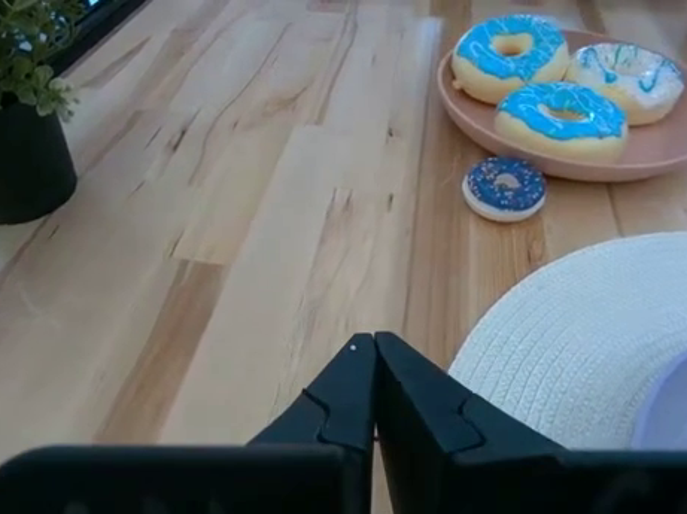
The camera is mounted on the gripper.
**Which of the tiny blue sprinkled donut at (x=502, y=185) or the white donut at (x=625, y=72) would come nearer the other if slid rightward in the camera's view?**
the tiny blue sprinkled donut

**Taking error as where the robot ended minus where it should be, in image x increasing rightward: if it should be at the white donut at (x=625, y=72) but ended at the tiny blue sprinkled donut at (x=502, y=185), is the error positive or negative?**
negative

